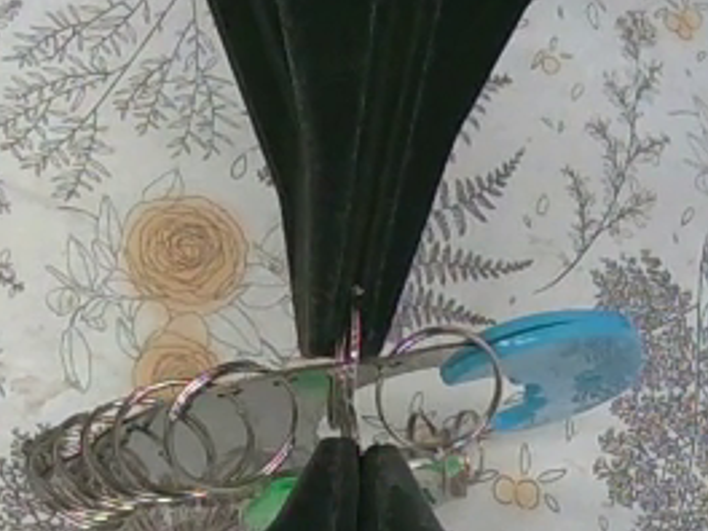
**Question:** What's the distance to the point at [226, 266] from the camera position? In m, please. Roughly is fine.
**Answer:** 0.34 m.

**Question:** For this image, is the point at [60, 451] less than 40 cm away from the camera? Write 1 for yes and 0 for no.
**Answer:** 1

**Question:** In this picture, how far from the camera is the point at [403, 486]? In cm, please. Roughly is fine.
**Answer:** 12 cm.

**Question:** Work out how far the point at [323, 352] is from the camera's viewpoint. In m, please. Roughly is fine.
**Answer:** 0.17 m.

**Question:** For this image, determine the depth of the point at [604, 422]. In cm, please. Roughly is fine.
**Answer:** 35 cm.

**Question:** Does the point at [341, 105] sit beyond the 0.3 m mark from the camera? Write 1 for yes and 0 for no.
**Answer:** 0

